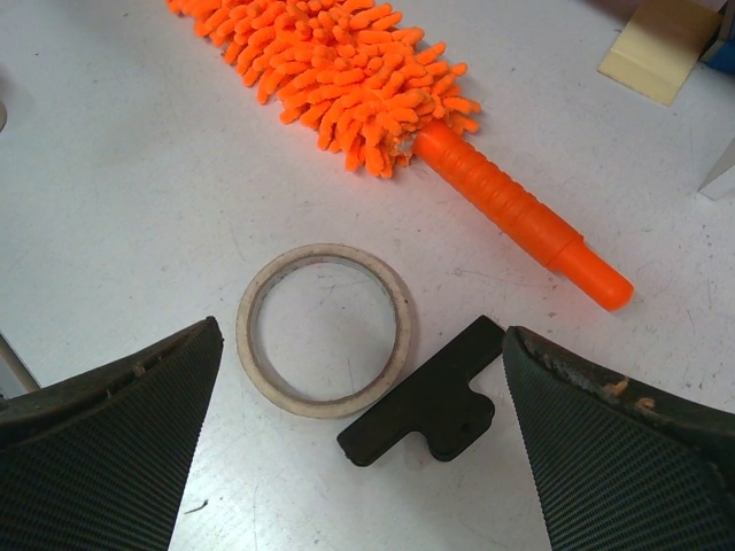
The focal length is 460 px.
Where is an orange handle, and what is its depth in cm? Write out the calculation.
Position in the image: (530, 223)
Edge pixels: (418, 132), (626, 302)
Size in pixels = sqrt((626 - 418)^2 + (302 - 132)^2) = 269 px
Real size ≈ 13.9 cm
Distance = focal length * real size / size in pixels = 460 * 13.9 / 269 = 23.8 cm
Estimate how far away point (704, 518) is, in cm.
6.4
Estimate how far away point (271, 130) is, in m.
0.289
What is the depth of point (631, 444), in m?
0.079
